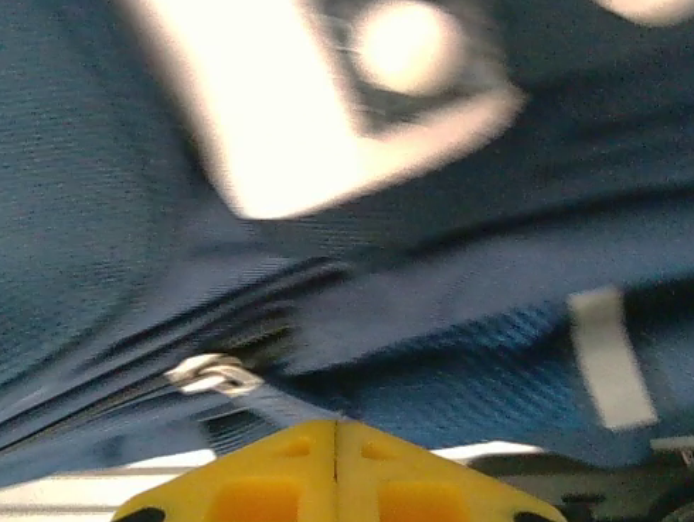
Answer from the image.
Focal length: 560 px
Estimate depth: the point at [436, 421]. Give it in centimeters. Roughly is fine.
Estimated at 15 cm.

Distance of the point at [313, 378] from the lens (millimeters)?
Maybe 144 mm.

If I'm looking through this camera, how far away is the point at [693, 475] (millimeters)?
Around 205 mm.

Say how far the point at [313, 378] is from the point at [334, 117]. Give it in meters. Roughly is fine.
Estimated: 0.07 m.

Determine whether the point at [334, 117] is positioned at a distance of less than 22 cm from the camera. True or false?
true

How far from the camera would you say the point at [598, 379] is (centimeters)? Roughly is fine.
The depth is 13 cm.

